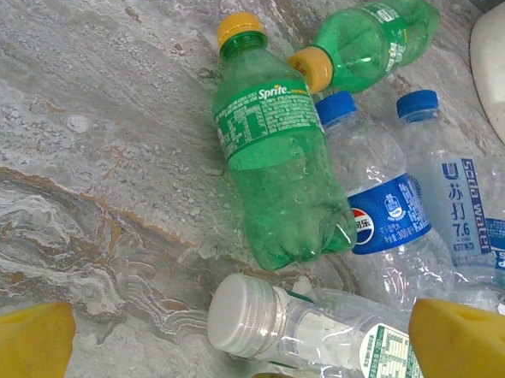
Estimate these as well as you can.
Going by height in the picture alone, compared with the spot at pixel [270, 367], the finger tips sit higher.
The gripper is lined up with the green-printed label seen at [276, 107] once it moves 2 centimetres right and 4 centimetres up.
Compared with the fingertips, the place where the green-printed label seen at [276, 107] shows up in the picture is higher.
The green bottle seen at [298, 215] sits 9 centimetres from the gripper's fingertips.
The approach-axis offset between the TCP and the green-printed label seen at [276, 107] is 11 centimetres.
